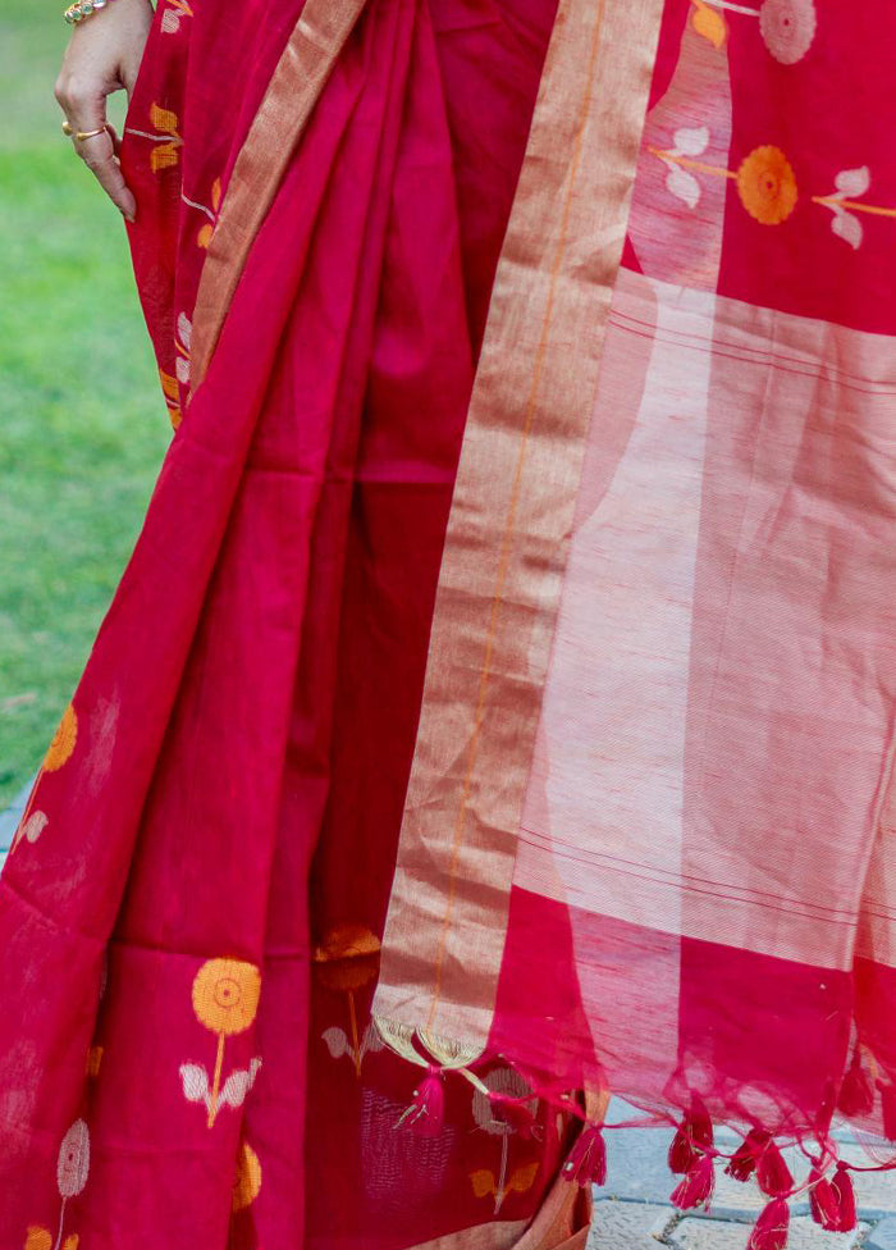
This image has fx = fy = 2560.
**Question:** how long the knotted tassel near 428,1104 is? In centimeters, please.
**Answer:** 4.6 cm

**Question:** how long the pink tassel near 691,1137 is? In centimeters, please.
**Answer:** 4.8 cm

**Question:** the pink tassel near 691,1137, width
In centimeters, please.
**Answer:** 2.4 cm

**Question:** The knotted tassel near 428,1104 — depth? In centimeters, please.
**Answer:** 160.0 cm

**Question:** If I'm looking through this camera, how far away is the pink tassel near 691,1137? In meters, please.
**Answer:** 1.594 m

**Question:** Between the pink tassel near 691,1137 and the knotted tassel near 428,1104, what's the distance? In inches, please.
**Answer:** 6.5 in

